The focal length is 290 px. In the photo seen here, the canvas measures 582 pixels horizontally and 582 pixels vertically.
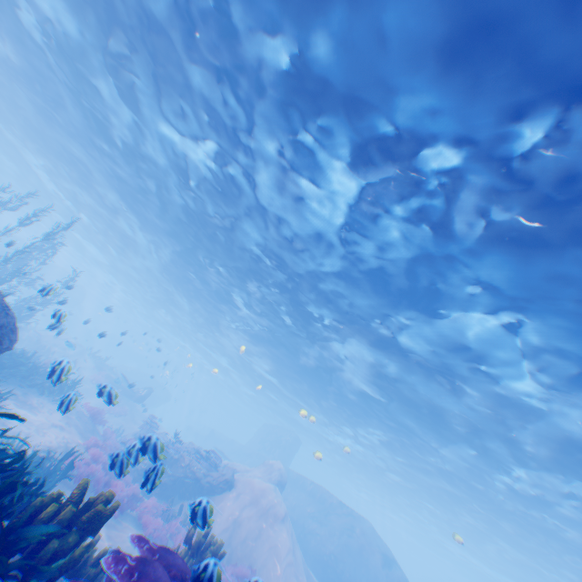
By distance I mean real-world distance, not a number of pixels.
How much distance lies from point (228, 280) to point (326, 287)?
917 centimetres

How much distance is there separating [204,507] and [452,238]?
10.1 metres

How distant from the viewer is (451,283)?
11.0 meters

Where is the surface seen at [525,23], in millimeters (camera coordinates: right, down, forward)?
(4665, -5335, 5797)

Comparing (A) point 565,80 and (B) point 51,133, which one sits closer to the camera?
(A) point 565,80

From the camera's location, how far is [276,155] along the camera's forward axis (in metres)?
11.4

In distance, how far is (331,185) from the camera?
10969mm

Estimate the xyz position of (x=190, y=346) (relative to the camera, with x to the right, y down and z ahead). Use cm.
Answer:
(-1653, 905, 4788)

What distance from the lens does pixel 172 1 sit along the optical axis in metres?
9.47

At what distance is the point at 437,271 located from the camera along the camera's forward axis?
433 inches

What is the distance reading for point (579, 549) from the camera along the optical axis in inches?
809

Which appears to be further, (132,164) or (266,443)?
(266,443)

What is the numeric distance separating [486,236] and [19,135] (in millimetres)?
35565

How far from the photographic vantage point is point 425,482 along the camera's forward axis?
96.1 ft

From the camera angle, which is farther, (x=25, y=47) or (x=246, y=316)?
(x=246, y=316)

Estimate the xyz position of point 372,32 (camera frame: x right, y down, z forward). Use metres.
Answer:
(2.02, -6.41, 7.21)

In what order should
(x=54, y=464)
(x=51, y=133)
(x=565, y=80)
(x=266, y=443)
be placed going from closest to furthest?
1. (x=565, y=80)
2. (x=54, y=464)
3. (x=51, y=133)
4. (x=266, y=443)

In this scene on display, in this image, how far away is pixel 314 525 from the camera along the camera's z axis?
23.9m

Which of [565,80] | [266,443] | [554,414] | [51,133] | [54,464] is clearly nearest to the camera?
[565,80]

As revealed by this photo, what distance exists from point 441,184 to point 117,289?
5261 centimetres

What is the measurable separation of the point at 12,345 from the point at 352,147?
408 inches

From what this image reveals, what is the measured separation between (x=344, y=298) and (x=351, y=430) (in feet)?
70.5

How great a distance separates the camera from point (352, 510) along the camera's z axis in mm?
25016
